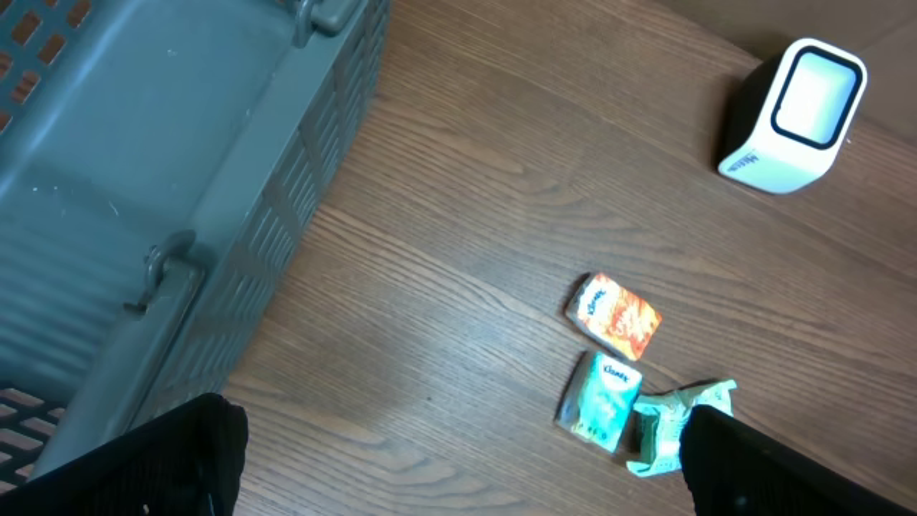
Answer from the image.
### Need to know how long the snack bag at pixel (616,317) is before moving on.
Taking its longest dimension, the snack bag at pixel (616,317) measures about 7.8 centimetres.

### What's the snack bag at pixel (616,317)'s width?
The estimated width of the snack bag at pixel (616,317) is 5.4 centimetres.

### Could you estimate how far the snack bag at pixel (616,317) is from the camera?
Looking through the camera, the snack bag at pixel (616,317) is about 42.1 centimetres away.

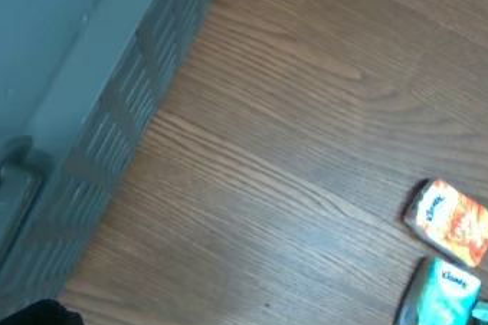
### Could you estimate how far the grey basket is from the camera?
Looking through the camera, the grey basket is about 39.3 centimetres away.

